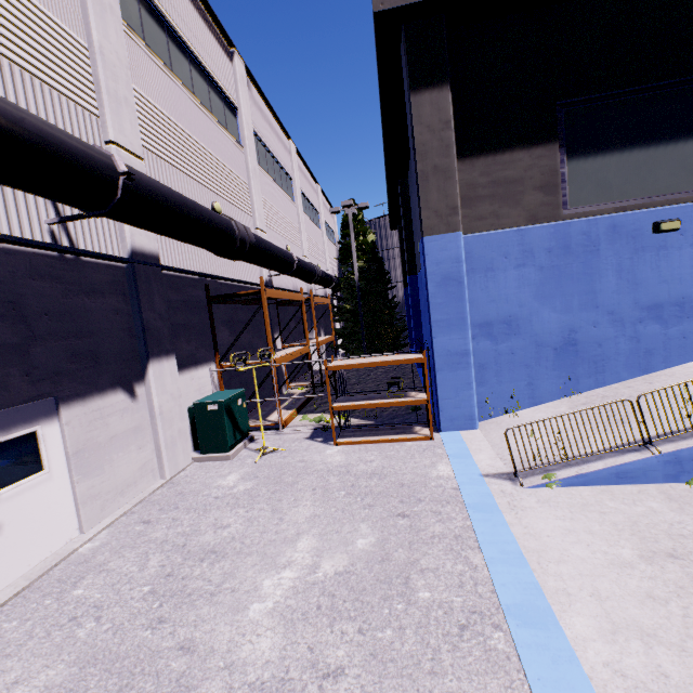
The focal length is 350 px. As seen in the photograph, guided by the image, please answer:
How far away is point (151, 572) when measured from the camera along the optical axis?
5.01 m

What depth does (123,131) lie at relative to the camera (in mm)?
7754

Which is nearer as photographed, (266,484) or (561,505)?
(561,505)

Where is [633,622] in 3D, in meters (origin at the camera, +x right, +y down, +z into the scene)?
(2.83, 2.71, 3.41)

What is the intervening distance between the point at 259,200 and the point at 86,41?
338 inches

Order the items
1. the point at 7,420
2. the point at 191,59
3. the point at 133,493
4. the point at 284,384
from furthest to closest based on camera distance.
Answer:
the point at 284,384
the point at 191,59
the point at 133,493
the point at 7,420

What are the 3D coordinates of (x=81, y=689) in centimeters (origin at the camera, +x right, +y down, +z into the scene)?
(-261, 338, 342)

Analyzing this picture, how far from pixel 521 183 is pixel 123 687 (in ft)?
36.8

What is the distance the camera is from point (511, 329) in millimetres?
9062

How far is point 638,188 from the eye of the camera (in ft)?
27.7

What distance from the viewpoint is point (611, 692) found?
2842 mm

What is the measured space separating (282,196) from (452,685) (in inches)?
829

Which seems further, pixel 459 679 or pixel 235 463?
pixel 235 463

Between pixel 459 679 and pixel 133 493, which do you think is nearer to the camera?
pixel 459 679

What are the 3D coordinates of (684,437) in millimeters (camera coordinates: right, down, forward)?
(5669, 1533, 5805)

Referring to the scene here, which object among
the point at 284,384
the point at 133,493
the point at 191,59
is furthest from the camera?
the point at 284,384

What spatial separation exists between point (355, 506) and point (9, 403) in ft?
18.5

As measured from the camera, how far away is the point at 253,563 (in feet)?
16.2

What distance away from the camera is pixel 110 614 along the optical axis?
4312 millimetres

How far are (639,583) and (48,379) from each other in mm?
8678

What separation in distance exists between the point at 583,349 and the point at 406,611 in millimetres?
7889

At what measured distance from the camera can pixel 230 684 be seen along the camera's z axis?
329 centimetres

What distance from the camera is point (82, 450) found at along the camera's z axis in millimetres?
6242
